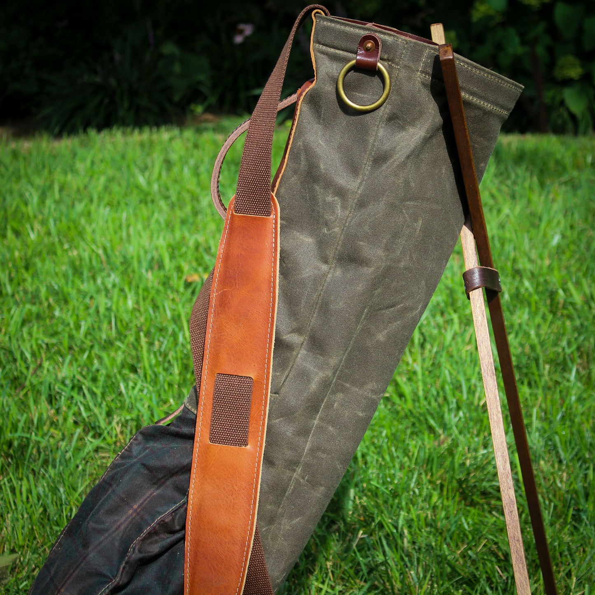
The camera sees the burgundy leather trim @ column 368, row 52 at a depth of 0.961 meters.
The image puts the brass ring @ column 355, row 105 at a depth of 0.978 meters.
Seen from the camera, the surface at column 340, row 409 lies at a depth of 1.041 meters.
